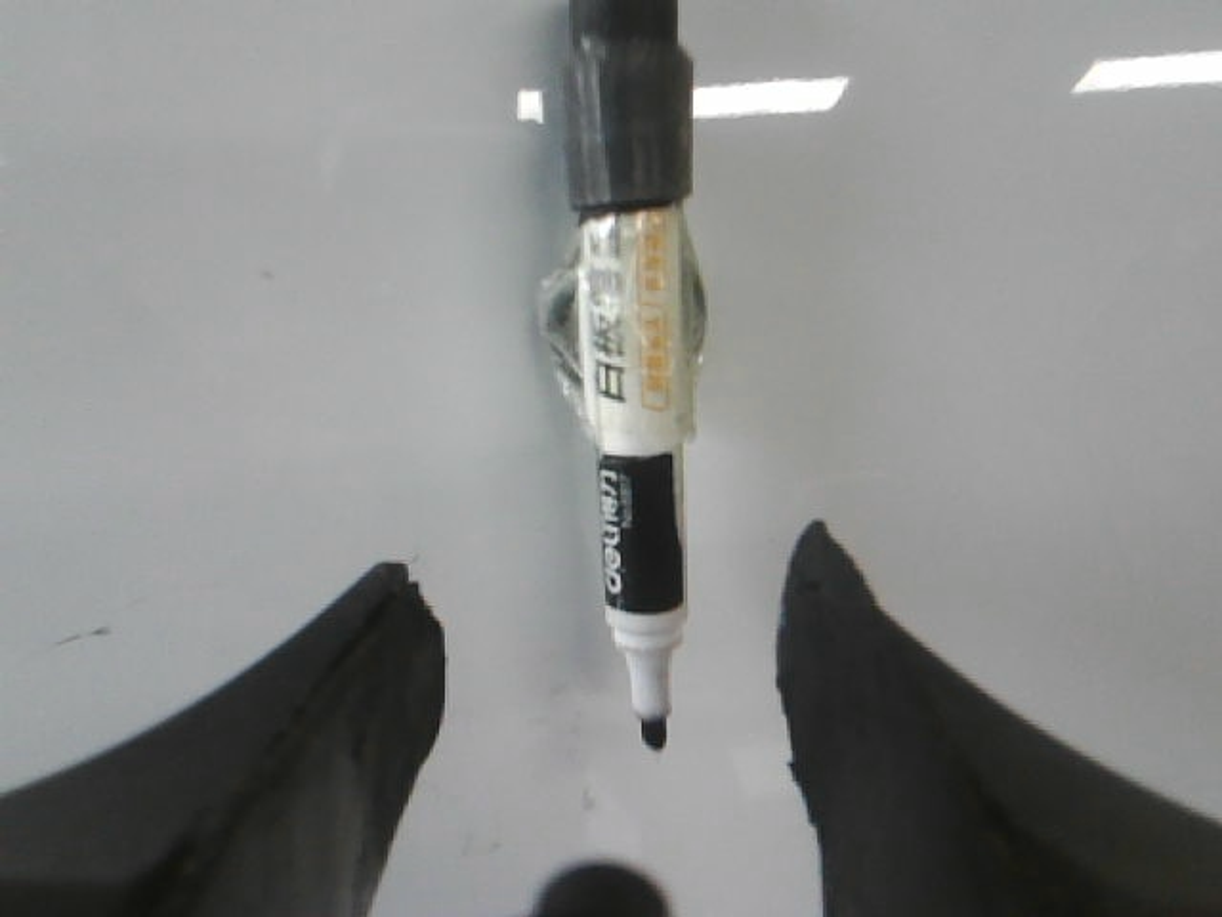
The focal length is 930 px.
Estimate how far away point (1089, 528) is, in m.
0.20
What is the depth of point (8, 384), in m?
0.16
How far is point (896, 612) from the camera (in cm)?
19.7
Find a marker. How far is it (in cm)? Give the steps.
Position in the image: (631, 67)
Opposite edges: (580, 376), (693, 372)
Size in pixels = sqrt((693 - 580)**2 + (376 - 372)**2) = 113 px
True size ~ 1.7 cm
Distance from the camera = focal length * true size / size in pixels = 930 * 1.7 / 113 = 14.0 cm
